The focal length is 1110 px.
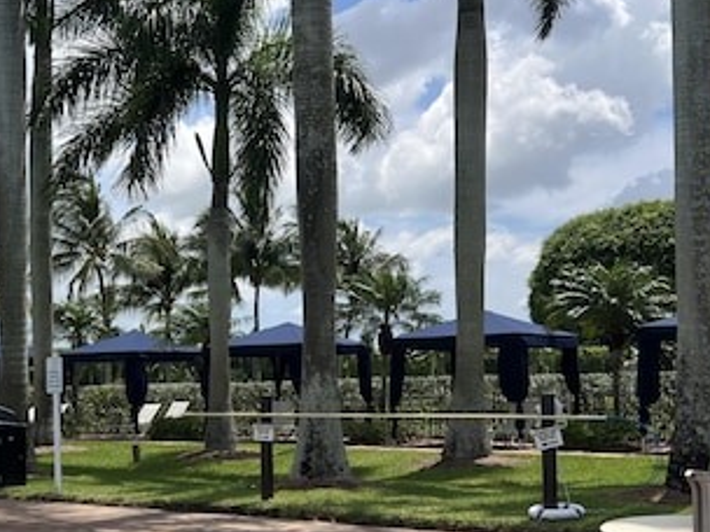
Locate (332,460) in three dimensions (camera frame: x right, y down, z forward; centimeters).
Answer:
(-28, 243, 1377)

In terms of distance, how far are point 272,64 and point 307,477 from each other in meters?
8.69

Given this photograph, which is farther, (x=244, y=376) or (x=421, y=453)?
(x=244, y=376)

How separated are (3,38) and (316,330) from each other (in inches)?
290

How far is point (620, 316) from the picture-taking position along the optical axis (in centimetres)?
2348

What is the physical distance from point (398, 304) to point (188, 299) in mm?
15441

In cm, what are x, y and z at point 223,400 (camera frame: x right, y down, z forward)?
(-235, 239, 1960)

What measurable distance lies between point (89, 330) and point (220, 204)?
2865 cm

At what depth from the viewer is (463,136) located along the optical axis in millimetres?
16552

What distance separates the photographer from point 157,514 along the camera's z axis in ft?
38.8

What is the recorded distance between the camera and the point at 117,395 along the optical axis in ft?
107

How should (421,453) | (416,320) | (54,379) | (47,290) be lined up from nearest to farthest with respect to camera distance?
(54,379) → (421,453) → (47,290) → (416,320)

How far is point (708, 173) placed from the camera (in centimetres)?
1209

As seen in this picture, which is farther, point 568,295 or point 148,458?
point 568,295

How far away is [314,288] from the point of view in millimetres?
14069

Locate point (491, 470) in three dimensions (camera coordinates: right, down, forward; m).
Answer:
(1.88, 2.83, 15.45)

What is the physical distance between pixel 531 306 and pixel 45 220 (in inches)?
1240

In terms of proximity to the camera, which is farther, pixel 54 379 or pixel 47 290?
pixel 47 290

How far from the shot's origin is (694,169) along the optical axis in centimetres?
1211

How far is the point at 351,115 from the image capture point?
20609mm

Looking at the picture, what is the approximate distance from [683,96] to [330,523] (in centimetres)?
580

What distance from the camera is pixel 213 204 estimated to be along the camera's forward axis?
20.0 m

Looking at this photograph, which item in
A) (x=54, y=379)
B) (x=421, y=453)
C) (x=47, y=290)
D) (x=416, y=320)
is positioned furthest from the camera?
(x=416, y=320)
